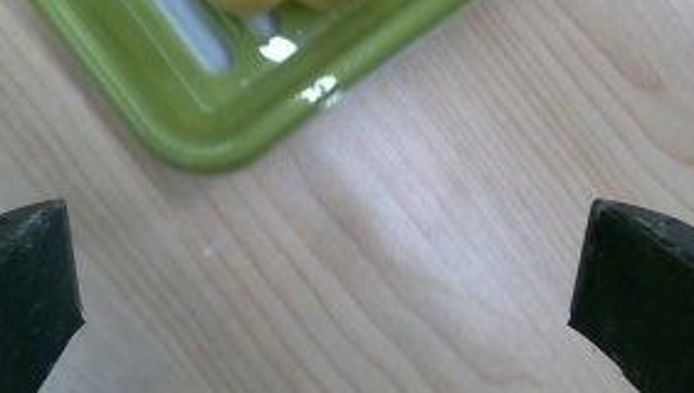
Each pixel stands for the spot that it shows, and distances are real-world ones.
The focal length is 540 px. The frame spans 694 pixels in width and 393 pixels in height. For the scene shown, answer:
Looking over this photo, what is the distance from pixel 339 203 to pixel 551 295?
0.252 ft

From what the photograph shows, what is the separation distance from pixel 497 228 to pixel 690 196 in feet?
0.221

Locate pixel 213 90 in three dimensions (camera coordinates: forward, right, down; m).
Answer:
(0.151, -0.038, -0.030)

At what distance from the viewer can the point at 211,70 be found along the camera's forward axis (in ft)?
0.492

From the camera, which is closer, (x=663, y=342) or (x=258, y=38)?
(x=663, y=342)

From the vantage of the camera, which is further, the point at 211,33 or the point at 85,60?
the point at 211,33

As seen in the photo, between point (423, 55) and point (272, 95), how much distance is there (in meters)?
0.057

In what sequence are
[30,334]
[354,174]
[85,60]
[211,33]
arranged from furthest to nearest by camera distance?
[354,174]
[211,33]
[85,60]
[30,334]

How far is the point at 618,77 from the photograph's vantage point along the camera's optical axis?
186 millimetres

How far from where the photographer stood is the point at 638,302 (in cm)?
8.3

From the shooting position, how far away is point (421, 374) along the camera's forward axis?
177 mm

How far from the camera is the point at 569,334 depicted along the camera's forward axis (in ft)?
0.603

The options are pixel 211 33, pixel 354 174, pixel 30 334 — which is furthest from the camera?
pixel 354 174

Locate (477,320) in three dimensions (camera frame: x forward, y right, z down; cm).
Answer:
(17.9, 4.2, 4.0)

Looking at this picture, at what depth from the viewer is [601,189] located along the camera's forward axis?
185mm

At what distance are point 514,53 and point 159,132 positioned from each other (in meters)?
0.118

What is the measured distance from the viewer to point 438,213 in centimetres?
17.7

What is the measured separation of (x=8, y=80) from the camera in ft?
0.490

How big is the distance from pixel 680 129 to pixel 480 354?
100 millimetres

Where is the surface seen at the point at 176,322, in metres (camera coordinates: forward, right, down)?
(0.163, -0.053, 0.039)

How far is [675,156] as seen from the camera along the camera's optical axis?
0.622 ft

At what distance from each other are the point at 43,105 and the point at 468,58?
132mm
